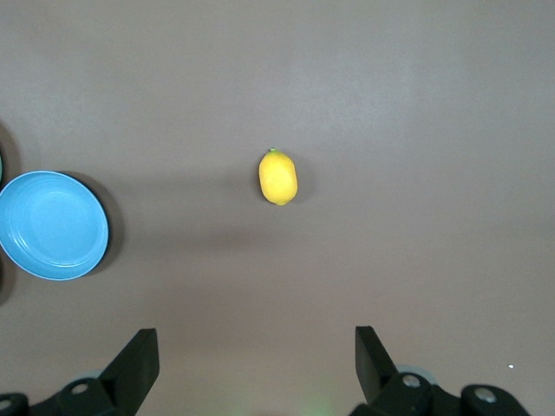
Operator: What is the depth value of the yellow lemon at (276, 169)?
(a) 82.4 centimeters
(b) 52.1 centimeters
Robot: b
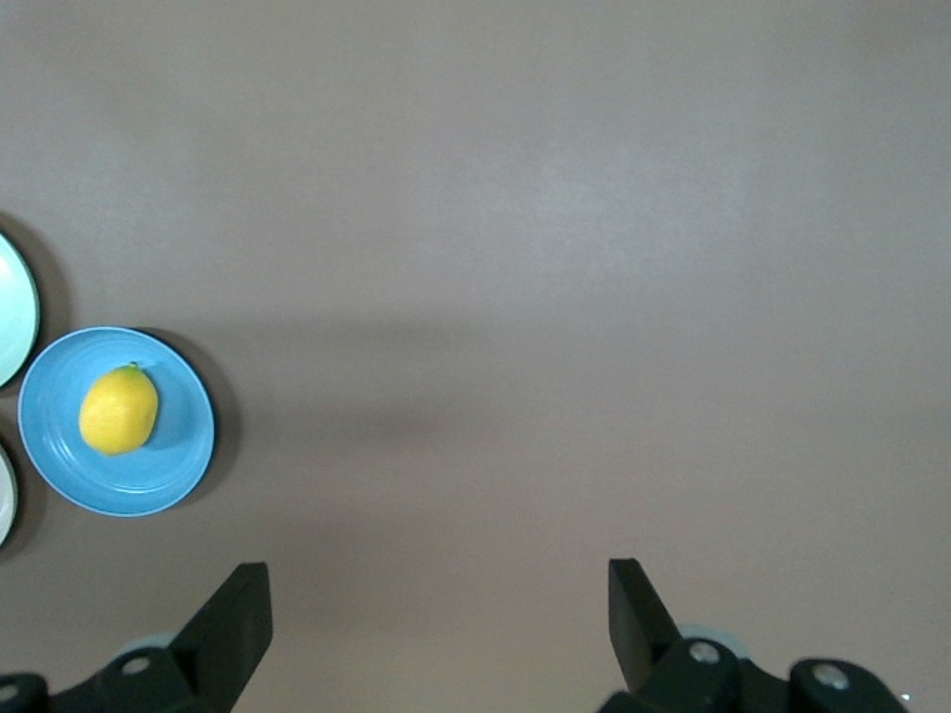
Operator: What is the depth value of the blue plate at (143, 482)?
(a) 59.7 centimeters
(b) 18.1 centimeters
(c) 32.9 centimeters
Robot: a
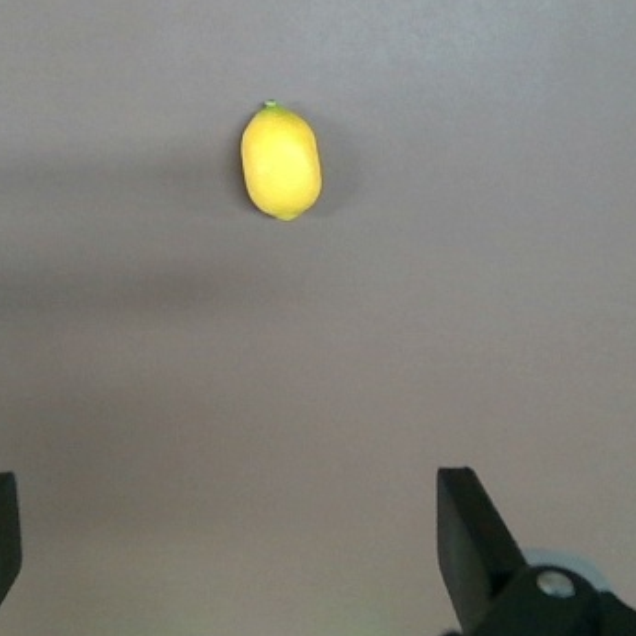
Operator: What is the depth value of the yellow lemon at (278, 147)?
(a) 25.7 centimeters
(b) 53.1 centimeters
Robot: b
